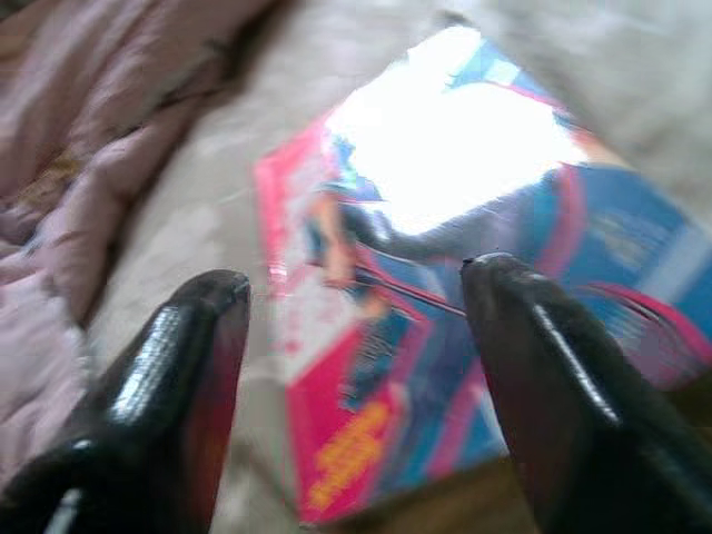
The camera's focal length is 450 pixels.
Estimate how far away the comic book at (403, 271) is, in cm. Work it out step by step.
True size: about 14.9 cm
Edge pixels: (275, 322), (641, 177)
Size in the image = sqrt((641 - 275)^2 + (322 - 177)^2) = 394 px
Distance from the camera = focal length * true size / size in the image = 450 * 14.9 / 394 = 17.0 cm
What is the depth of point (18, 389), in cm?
24.8
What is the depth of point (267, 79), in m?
0.371
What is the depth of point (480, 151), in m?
0.182
